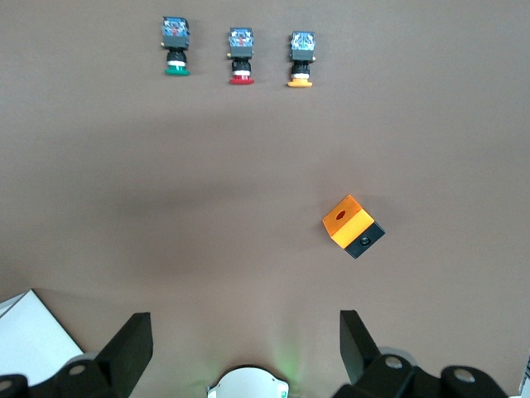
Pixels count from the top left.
From the current fingertip position, the green button at column 175, row 50 is reached by moving 123 mm left, 247 mm up and 348 mm forward.
Compared with the jaws, the orange block at column 351, row 225 is off to the right.
Along the gripper's pointing direction, the orange block at column 351, row 225 lies ahead of the fingertips by 372 mm.
